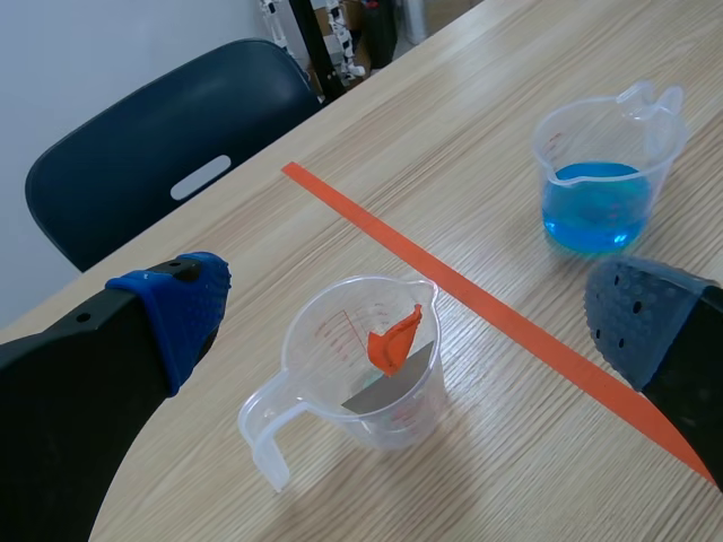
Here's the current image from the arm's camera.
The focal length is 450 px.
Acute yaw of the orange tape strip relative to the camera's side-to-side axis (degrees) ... 52 degrees
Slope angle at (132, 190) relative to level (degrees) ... 79 degrees
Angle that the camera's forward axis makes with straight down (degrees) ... 43 degrees
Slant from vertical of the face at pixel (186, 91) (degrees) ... 34 degrees
